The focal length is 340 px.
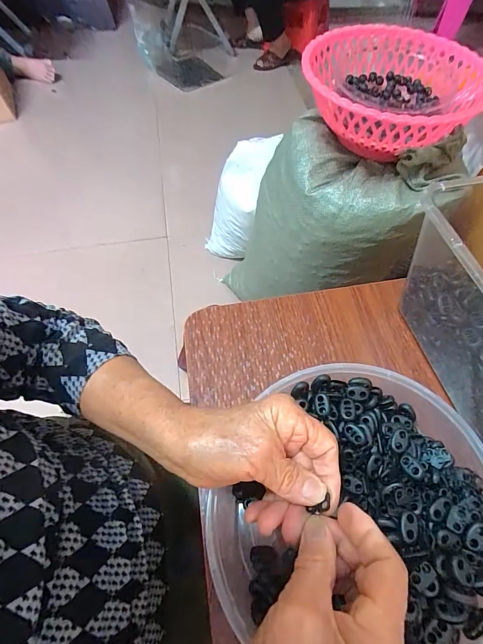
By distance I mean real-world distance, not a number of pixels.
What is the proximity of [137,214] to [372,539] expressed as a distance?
7.501 ft

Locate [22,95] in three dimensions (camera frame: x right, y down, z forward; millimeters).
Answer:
(-1054, -1129, 1977)

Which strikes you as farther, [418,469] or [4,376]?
[4,376]

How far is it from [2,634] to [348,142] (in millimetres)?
662

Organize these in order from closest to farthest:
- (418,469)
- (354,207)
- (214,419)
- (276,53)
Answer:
(214,419) < (418,469) < (354,207) < (276,53)

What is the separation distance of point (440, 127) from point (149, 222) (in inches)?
76.60

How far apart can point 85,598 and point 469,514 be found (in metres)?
0.280

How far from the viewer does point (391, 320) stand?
36.8 centimetres

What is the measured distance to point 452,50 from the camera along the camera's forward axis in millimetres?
560

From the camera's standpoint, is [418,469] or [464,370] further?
[464,370]

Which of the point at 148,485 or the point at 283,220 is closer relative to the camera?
the point at 148,485

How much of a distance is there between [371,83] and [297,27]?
76.47 inches

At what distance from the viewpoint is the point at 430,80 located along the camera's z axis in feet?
2.015

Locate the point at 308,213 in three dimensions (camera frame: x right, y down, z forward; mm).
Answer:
(128, -187, 586)

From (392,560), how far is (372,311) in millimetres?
269

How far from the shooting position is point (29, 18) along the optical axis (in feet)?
6.431

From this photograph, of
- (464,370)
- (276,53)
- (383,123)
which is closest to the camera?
(464,370)

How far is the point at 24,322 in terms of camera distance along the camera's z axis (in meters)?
0.302

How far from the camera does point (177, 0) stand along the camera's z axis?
1.959 metres

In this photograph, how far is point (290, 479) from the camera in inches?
8.21

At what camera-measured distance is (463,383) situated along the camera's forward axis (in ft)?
0.902

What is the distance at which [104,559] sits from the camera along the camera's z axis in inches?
10.60

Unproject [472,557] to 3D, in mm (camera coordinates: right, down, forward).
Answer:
(164, 166, 204)
